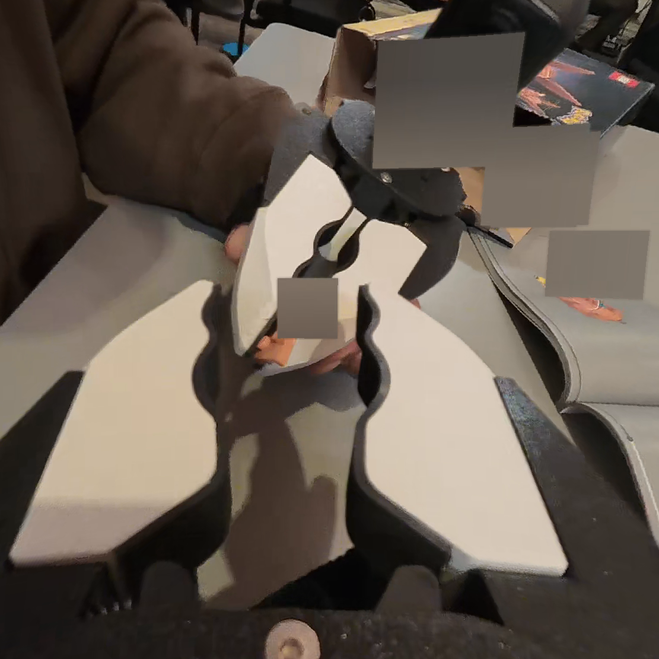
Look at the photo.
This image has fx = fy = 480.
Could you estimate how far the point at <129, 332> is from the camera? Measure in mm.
The depth is 101 millimeters.

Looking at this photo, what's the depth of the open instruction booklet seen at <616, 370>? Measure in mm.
311 millimeters from the camera.

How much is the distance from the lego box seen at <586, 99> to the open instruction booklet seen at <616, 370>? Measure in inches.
Just about 12.4 inches.

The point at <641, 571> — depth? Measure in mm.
I'd estimate 67 millimeters.

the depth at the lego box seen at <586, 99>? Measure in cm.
Approximately 48.7 centimeters.

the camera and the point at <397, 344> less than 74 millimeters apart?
No.

